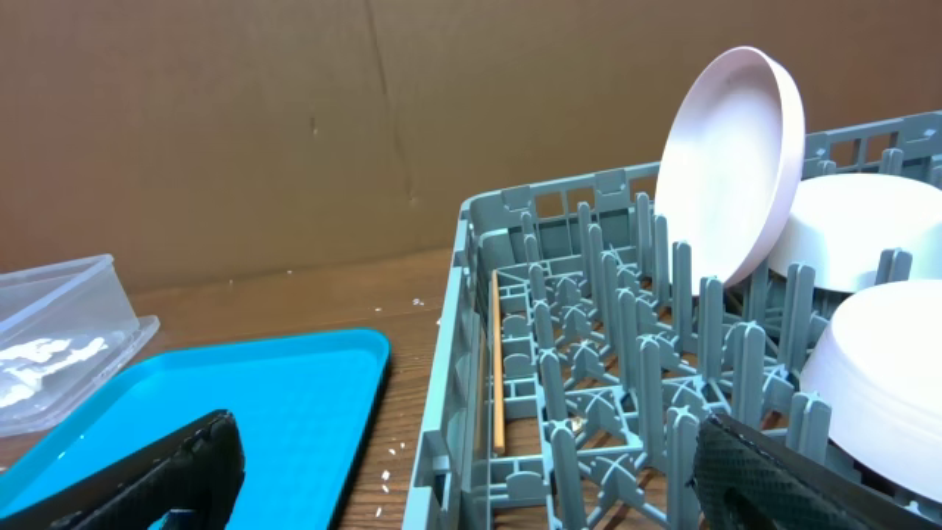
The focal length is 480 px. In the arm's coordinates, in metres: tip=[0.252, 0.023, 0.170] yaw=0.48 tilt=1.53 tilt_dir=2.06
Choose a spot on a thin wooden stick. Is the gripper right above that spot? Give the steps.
Thin wooden stick: at (496, 389)
Spot straight below the gripper: below the image
Error right in the image ≈ -0.012 m
Error up in the image ≈ 0.196 m
Image right, in the arm's axes = (cos(yaw), sin(yaw)) = (cos(0.48), sin(0.48)) = (0.887, 0.462)
Image up, in the arm's axes = (-sin(yaw), cos(yaw)) = (-0.462, 0.887)
Move = error right · image right + error up · image up = -0.012 · (0.887, 0.462) + 0.196 · (-0.462, 0.887) = (-0.101, 0.168) m
New position = tip + move = (0.252, 0.023) + (-0.101, 0.168) = (0.151, 0.191) m
Distance to move = √((-0.101)² + 0.168²) = 0.196 m
Lined up (within 0.02 m)? 0.196 ≥ 0.02, so no
